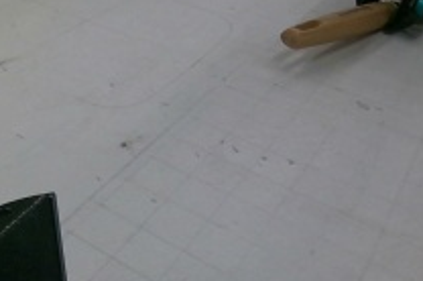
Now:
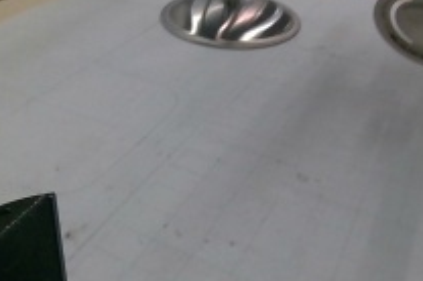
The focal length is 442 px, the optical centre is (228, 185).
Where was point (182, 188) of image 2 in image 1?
[238, 108]
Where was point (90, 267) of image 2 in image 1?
[147, 175]
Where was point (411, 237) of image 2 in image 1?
out of view
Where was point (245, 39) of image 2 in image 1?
out of view
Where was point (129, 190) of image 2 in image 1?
[184, 107]
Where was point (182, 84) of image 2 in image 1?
[235, 14]
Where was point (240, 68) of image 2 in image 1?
[296, 1]
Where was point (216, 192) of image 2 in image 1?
[273, 114]
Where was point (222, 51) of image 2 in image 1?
out of view
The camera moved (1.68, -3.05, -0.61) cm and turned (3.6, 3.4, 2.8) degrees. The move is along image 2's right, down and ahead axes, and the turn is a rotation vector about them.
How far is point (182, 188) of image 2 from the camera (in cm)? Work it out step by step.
Same point in image 1: (238, 108)
Lens distortion: small
Corrected for the turn = (238, 108) rotated by (-3.6, -3.4, -2.8) degrees = (209, 137)
Shift in y = 137 - 188 = -51 px
Pixels from centre = 137 - 185 = -48 px
Depth = (focal length * move down - pixels from centre * move ahead) / shift = (442 * (-3.05) - (-48) * (-0.61)) / (-51) = (-1348.1 - 29.28) / (-51) = -1377.38 / (-51) = 27.0 cm
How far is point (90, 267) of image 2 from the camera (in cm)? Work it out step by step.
Same point in image 1: (147, 175)
Lens distortion: small
Corrected for the turn = (147, 175) rotated by (-3.6, -3.4, -2.8) degrees = (120, 208)
Shift in y = 208 - 267 = -59 px
Pixels from centre = 208 - 185 = 23 px
Depth = (focal length * move down - pixels from centre * move ahead) / shift = (442 * (-3.05) - 23 * (-0.61)) / (-59) = (-1348.1 - (-14.03)) / (-59) = -1334.07 / (-59) = 22.6 cm
